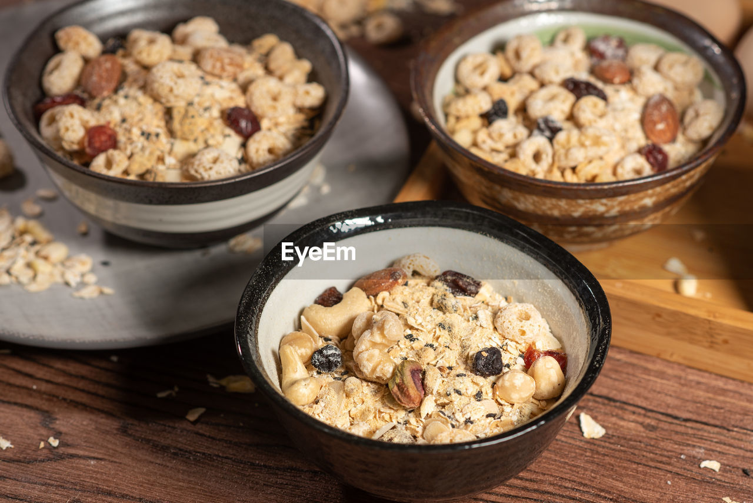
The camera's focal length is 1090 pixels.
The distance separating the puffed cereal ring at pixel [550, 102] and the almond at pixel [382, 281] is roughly 0.108 metres.
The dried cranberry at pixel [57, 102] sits 0.424 metres from the camera.
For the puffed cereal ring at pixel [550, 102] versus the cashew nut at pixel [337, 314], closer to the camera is the cashew nut.
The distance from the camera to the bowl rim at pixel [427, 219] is 0.369 metres.
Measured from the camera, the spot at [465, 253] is 0.374 metres away.
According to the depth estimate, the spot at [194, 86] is 0.419 metres from the camera.
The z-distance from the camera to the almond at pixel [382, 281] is 0.368 metres.
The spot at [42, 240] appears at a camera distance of 0.445 metres.
